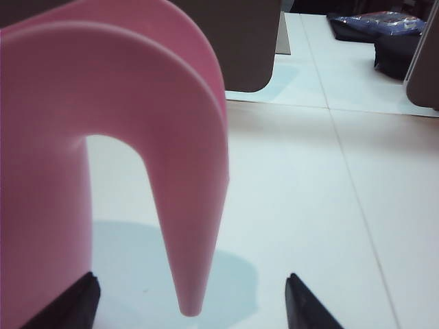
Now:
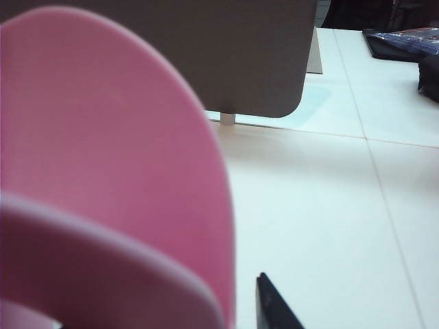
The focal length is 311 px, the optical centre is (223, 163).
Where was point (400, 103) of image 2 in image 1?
[358, 79]
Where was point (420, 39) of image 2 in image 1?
[377, 22]
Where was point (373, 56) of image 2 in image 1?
[336, 38]
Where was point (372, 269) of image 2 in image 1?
[332, 205]
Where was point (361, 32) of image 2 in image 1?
[325, 16]
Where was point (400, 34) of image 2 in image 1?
[359, 18]
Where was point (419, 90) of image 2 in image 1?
[375, 66]
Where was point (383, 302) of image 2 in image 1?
[341, 227]
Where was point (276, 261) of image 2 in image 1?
[257, 204]
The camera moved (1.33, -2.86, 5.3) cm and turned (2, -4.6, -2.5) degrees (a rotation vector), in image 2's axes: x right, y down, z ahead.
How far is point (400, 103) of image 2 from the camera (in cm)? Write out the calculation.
In image 1: (358, 79)
Lens distortion: small
With the camera's turn undone = (358, 79) rotated by (-2, 4.6, 2.5) degrees = (391, 94)
Shift in x = 391 - 400 = -9 px, too small to triangulate
Depth ≈ 55.0 cm
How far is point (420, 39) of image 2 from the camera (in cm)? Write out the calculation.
In image 1: (377, 22)
Lens distortion: small
With the camera's turn undone = (377, 22) rotated by (-2, 4.6, 2.5) degrees = (413, 36)
Shift in x = 413 - 420 = -7 px, too small to triangulate
Depth ≈ 77.0 cm
